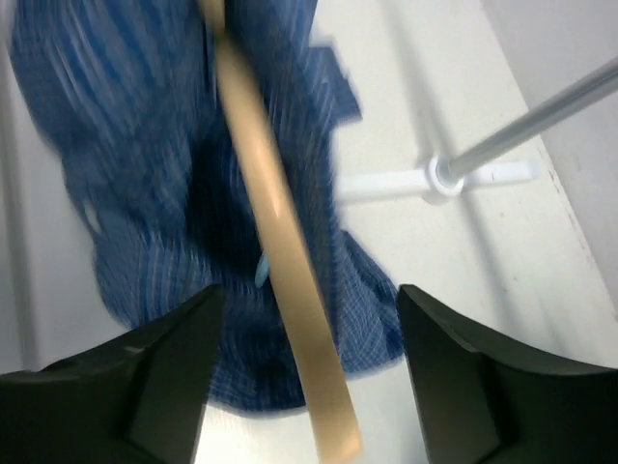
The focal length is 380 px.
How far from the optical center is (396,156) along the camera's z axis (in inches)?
18.98

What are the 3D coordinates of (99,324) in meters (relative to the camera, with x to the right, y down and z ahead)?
(-0.172, 0.072, 0.310)

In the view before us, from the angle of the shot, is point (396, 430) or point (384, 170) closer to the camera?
point (396, 430)

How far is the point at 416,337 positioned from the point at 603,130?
0.601 meters

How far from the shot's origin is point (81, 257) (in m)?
0.319

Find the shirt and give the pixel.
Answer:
(146, 174)

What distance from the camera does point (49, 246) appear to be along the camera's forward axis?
1.032 ft

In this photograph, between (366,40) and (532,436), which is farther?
(366,40)

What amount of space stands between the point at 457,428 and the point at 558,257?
1.834 feet

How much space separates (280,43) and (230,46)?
0.065 feet

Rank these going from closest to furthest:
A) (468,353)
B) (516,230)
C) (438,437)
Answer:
(468,353)
(438,437)
(516,230)

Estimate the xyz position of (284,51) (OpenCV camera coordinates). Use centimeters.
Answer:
(-0.8, -6.3, 13.0)

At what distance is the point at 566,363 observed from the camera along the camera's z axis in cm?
7.2

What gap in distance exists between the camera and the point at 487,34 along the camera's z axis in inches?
25.53

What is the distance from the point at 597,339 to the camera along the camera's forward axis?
1.704 ft

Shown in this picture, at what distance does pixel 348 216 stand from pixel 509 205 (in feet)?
0.873

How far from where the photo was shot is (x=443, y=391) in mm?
98

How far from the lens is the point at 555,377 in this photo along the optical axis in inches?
2.10
